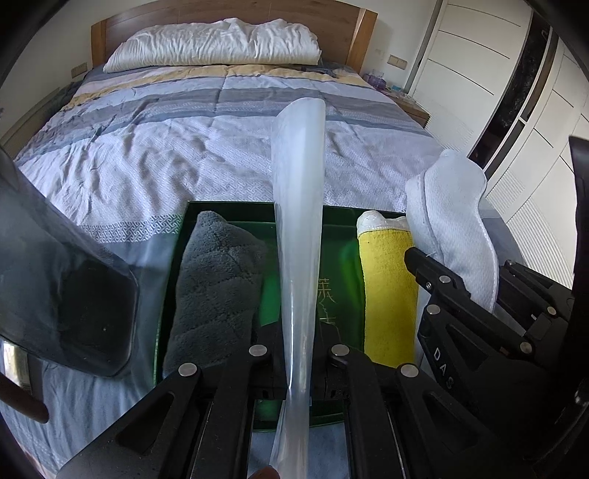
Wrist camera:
Of the spot at <171, 84> and the spot at <196, 146>, the one farther from the camera is the spot at <171, 84>.
The difference in camera distance, the spot at <249, 63> minus the spot at <204, 233>, is 54.5 cm.
Measured from the camera, the farther of the spot at <177, 190> and the spot at <205, 262> is the spot at <177, 190>.
The depth of the spot at <328, 332> is 9.1 cm.
In the real scene, the spot at <205, 262> and the spot at <177, 190> are separated by 17.8 cm, point to point.
